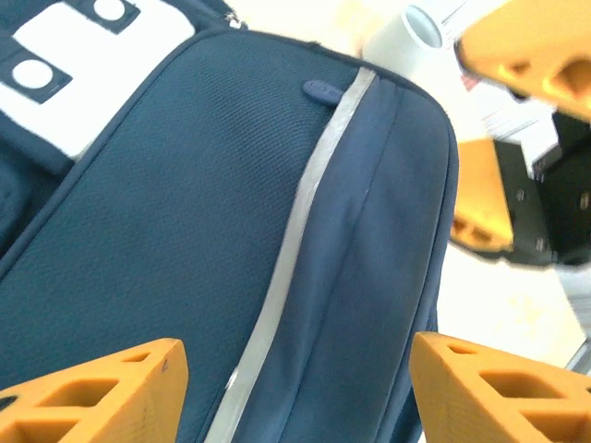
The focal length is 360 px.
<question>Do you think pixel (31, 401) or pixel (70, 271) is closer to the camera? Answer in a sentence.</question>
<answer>Between pixel (31, 401) and pixel (70, 271), the lens is nearest to pixel (31, 401).</answer>
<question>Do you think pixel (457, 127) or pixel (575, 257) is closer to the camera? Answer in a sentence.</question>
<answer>Between pixel (457, 127) and pixel (575, 257), the lens is nearest to pixel (575, 257).</answer>
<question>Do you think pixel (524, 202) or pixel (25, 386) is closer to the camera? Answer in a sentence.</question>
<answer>Between pixel (524, 202) and pixel (25, 386), the lens is nearest to pixel (25, 386).</answer>
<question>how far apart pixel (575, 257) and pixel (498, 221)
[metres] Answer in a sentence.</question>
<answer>The real-world distance between pixel (575, 257) and pixel (498, 221) is approximately 0.033 m.</answer>
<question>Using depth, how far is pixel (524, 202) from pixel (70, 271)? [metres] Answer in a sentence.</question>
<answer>The actual distance between pixel (524, 202) and pixel (70, 271) is close to 0.189 m.</answer>
